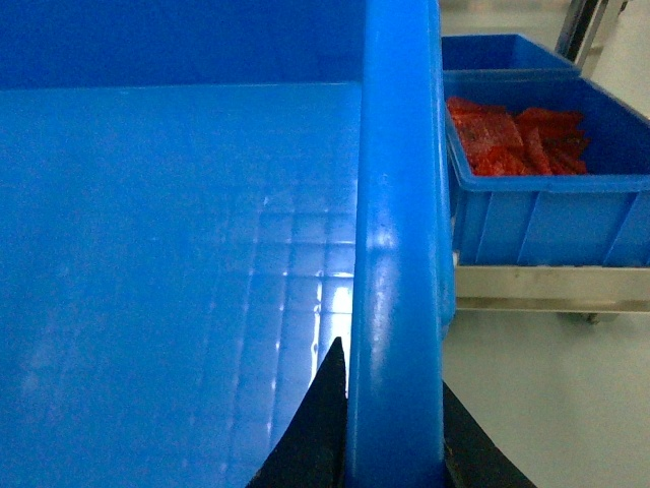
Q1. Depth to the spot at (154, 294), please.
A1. Close to 10.0 in.

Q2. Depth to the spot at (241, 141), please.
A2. Close to 11.3 in.

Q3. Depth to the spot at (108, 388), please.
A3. Close to 9.1 in.

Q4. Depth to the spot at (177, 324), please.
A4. Close to 9.6 in.

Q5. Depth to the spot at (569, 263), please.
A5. Close to 26.3 in.

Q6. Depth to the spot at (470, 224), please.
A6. Close to 24.6 in.

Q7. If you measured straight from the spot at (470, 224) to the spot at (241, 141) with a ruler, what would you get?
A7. Roughly 17.2 in.

